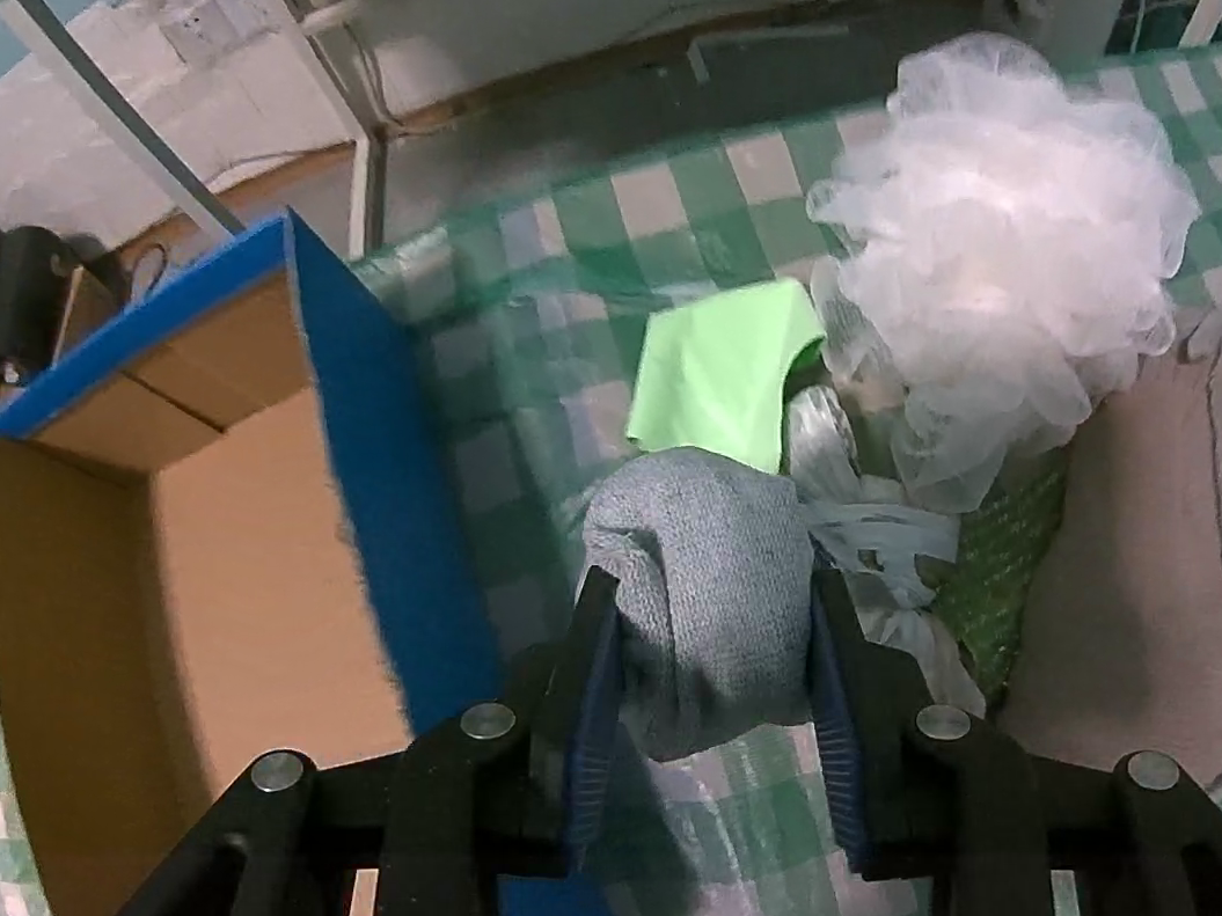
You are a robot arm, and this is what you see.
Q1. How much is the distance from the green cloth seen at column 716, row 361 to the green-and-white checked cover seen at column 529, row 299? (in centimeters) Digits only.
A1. 9.4

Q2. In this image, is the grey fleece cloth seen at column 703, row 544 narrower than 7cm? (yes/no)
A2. Yes.

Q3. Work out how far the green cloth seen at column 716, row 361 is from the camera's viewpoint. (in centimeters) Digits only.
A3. 29.2

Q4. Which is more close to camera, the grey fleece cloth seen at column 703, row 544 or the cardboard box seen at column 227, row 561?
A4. grey fleece cloth

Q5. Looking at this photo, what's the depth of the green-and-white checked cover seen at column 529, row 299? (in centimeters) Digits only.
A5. 31.6

